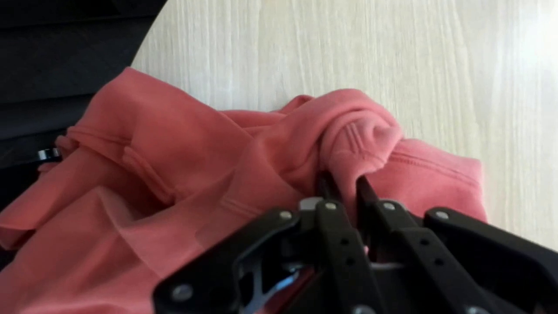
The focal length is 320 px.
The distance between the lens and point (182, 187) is 22.8 centimeters.
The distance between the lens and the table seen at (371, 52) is 32.9 centimeters.
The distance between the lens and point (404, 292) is 8.6 centimeters.
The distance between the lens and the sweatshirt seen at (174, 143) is 23.5 centimeters.
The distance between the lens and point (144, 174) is 22.8 centimeters.
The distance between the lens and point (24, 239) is 24.4 centimeters.
